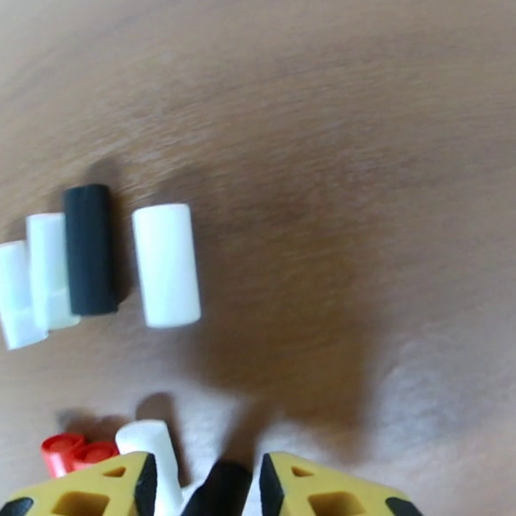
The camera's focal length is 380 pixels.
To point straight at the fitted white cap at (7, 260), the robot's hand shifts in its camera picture up.
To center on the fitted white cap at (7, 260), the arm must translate left.
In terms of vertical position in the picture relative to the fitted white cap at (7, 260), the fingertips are further down.
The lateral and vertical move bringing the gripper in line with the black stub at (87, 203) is 4.0 centimetres to the left and 5.5 centimetres up.
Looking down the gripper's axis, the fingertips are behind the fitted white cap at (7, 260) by 4.7 centimetres.
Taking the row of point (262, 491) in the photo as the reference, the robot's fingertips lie above it.
